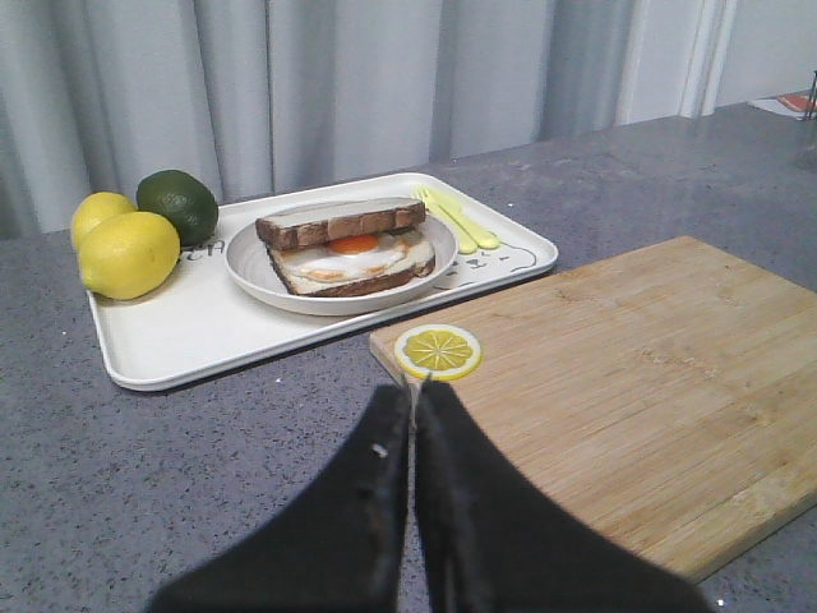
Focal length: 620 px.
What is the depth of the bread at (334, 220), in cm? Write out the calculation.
Physical size ≈ 14.6 cm
Edges: (258, 235), (422, 203)
Apparent size = √((422 − 258)² + (235 − 203)²) = 167 px
Depth = focal length × physical size ÷ apparent size = 620 × 14.6 ÷ 167 = 54.2 cm
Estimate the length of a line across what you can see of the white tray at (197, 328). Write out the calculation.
Physical size ≈ 38.4 cm
Edges: (96, 328), (487, 207)
Apparent size = √((487 − 96)² + (328 − 207)²) = 409 px
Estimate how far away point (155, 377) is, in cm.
40.5
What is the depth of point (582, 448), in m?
0.348
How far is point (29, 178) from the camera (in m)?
0.617
